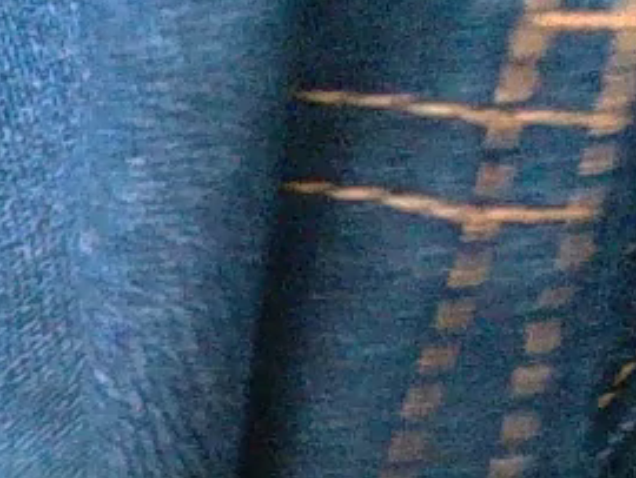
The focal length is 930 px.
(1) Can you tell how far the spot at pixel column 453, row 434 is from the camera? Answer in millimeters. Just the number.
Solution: 75
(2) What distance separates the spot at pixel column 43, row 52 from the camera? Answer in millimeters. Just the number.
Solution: 107
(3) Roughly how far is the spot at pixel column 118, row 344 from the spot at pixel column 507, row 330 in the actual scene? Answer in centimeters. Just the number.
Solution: 3.2
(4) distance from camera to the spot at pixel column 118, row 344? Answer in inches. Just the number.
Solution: 3.0
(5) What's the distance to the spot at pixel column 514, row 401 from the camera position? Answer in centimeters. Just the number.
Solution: 7.6
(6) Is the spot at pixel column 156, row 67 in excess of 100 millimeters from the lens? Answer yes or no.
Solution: No
